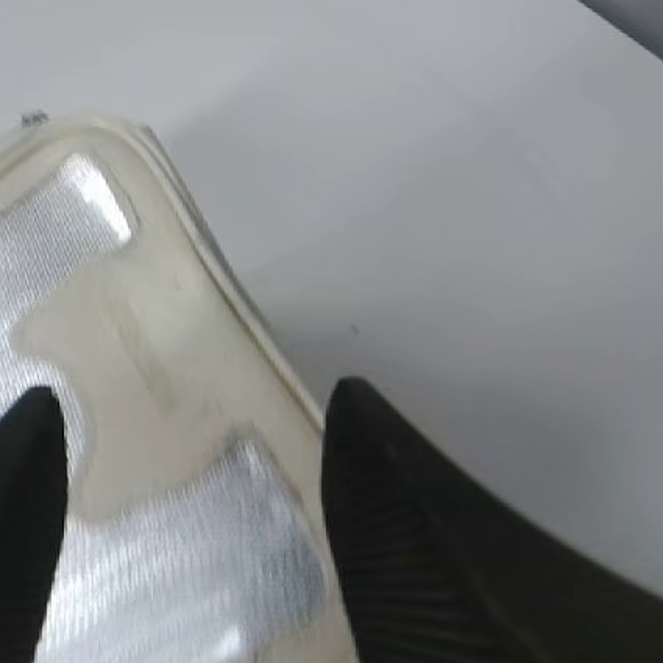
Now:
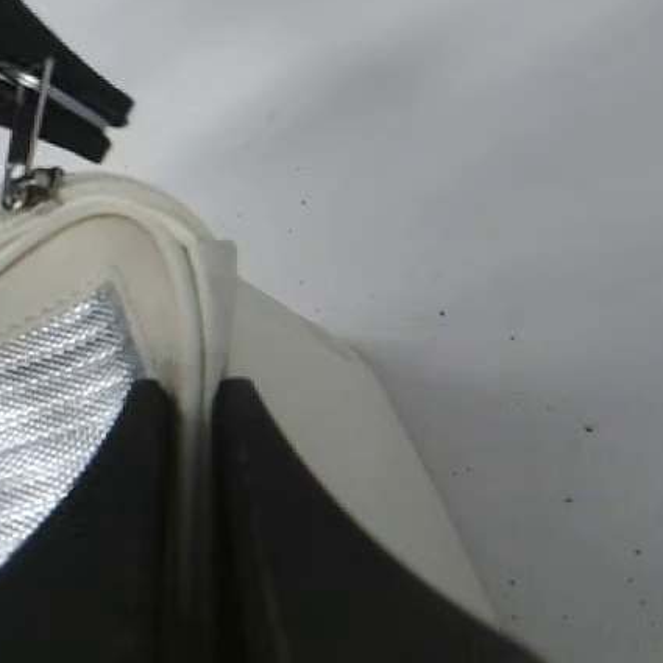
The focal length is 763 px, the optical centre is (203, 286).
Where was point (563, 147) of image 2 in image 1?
[288, 141]
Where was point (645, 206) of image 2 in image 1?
[334, 163]
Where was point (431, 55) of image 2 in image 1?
[208, 105]
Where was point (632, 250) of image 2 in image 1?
[332, 185]
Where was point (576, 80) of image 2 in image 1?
[289, 107]
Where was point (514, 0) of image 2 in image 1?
[249, 72]
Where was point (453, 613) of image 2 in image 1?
on the gripper
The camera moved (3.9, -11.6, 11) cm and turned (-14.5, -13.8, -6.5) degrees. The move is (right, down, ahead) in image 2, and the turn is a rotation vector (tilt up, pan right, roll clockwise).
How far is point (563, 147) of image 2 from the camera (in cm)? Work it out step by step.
Match in image 1: (288, 141)
Lens distortion: small
Corrected for the turn = (288, 141) rotated by (14.5, 13.8, 6.5) degrees = (531, -68)
Shift in y = -68 - 147 = -215 px
Pixels from centre = -68 - 286 = -354 px
Depth = (focal length * move down - pixels from centre * move ahead) / shift = (763 * (-11.6) - (-354) * 11) / (-215) = (-8850.8 - (-3894)) / (-215) = -4956.8 / (-215) = 23.1 cm
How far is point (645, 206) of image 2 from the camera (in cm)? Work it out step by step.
Match in image 1: (334, 163)
Lens distortion: small
Corrected for the turn = (334, 163) rotated by (14.5, 13.8, 6.5) degrees = (583, -38)
Shift in y = -38 - 206 = -244 px
Pixels from centre = -38 - 286 = -324 px
Depth = (focal length * move down - pixels from centre * move ahead) / shift = (763 * (-11.6) - (-324) * 11) / (-244) = (-8850.8 - (-3564)) / (-244) = -5286.8 / (-244) = 21.7 cm
